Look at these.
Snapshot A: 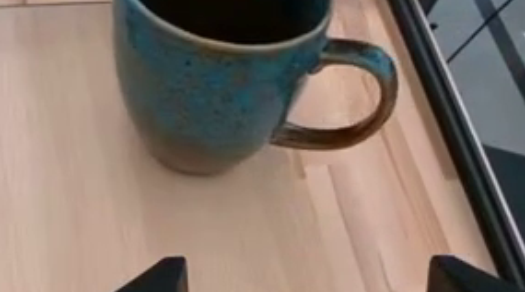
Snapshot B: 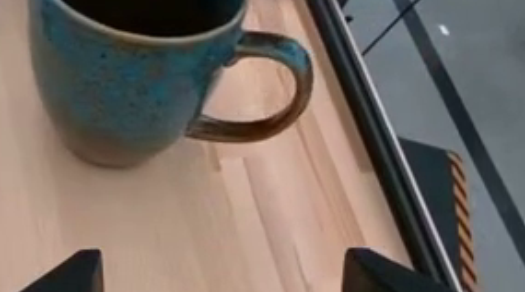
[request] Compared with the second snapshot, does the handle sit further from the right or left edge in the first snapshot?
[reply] Left.
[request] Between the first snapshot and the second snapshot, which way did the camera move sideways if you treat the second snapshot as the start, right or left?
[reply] Left.
